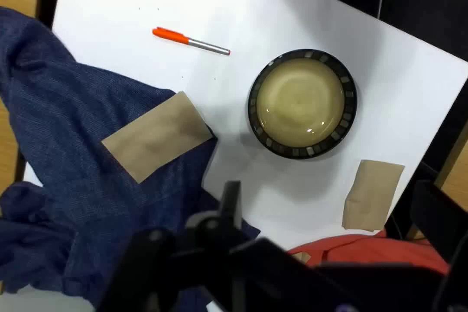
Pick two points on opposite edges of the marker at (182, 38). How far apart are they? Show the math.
Real size ≈ 13.9 cm
Edges: (152, 29), (230, 53)
Apparent size = √((230 − 152)² + (53 − 29)²) = 82 px
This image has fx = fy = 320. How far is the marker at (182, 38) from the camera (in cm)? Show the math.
Distance from the camera = focal length × real size / apparent size = 320 × 13.9 / 82 = 54.2 cm
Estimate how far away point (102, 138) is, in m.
0.580
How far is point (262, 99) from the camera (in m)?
0.594
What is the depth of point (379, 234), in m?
0.751
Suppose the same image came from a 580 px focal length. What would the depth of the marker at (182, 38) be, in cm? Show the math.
Distance from the camera = focal length × real size / apparent size = 580 × 13.9 / 82 = 98.3 cm
